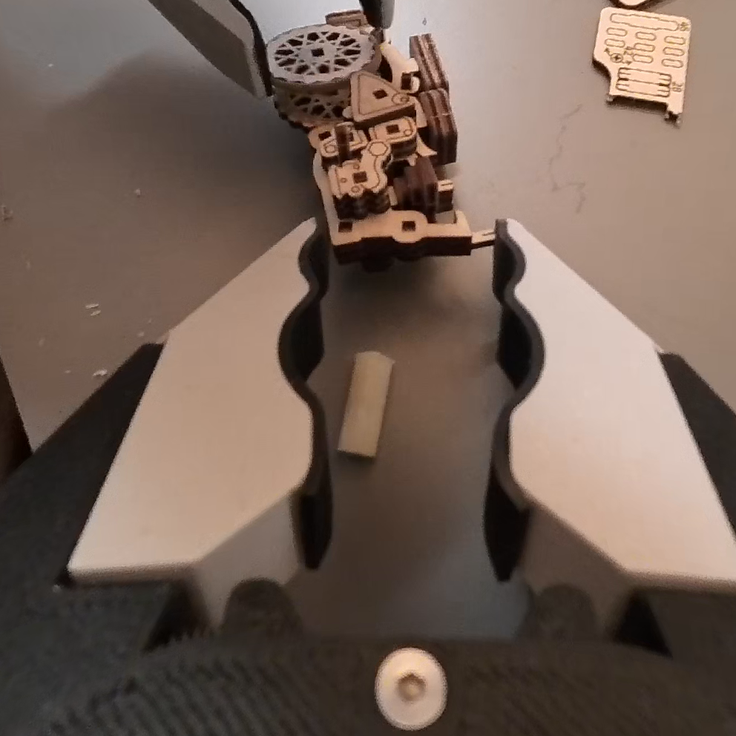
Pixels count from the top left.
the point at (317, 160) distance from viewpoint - 15 cm.
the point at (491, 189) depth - 17 cm.
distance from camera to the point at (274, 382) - 9 cm.
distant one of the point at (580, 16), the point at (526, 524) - The point at (580, 16).
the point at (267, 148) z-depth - 18 cm.
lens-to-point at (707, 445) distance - 8 cm.
